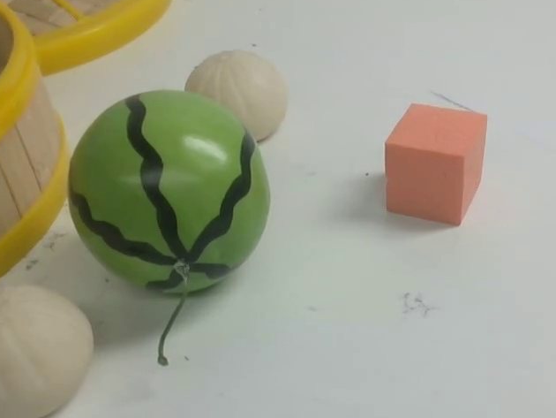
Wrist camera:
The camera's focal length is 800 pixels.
To list the watermelon ball seen at x=168, y=178 after the orange cube seen at x=434, y=143 when naming things across the image from one edge to the other, which edge, right or left, do you begin at?
a. left
b. right

b.

Facing the lens head-on, would the orange cube seen at x=434, y=143 be off to your right or left?
a. right
b. left

b.

Which side should I shove the watermelon ball seen at x=168, y=178 from, left or right, so it slides out of the frame across the closer side edge?
a. right
b. left

a.

